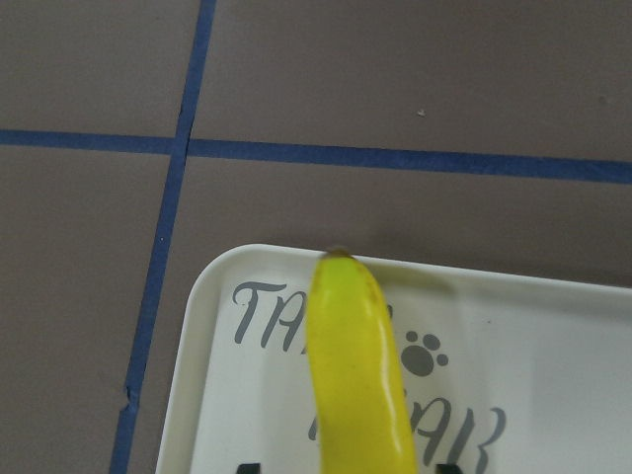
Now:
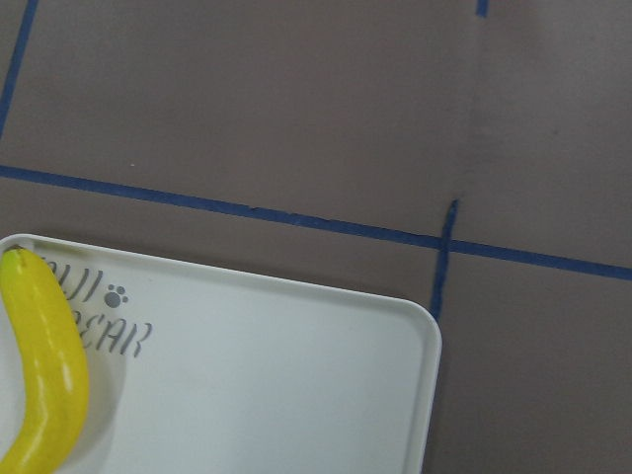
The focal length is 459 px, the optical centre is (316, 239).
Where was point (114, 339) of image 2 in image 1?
[430, 438]
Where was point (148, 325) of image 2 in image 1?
[498, 412]
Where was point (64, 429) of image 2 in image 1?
out of view
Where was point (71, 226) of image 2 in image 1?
[326, 230]
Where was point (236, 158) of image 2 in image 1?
[630, 75]
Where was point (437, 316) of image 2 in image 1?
out of view
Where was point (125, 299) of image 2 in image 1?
[443, 360]
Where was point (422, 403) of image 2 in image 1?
out of view
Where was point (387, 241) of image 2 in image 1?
out of view
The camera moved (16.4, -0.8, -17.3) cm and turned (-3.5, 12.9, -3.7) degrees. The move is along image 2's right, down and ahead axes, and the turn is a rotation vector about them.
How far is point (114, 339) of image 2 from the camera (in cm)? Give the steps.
In image 1: (430, 438)
Lens distortion: small
Without the rotation = (430, 438) rotated by (3.5, -12.9, 3.7) degrees = (312, 404)
Disparity in x = 312 - 114 = 198 px
Pixels from centre = 312 - 316 = -4 px
Depth = (focal length × move right - pixels from centre × move ahead) / disparity = (459 × 16.4 - (-4) × (-17.3)) / 198 = (7527.6 - 69.2) / 198 = 7458.4 / 198 = 37.7 cm
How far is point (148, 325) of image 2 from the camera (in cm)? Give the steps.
In image 1: (498, 412)
Lens distortion: small
Without the rotation = (498, 412) rotated by (3.5, -12.9, 3.7) degrees = (375, 379)
Disparity in x = 375 - 148 = 227 px
Pixels from centre = 375 - 316 = 59 px
Depth = (focal length × move right - pixels from centre × move ahead) / disparity = (459 × 16.4 - 59 × (-17.3)) / 227 = (7527.6 - (-1020.7)) / 227 = 8548.3 / 227 = 37.7 cm
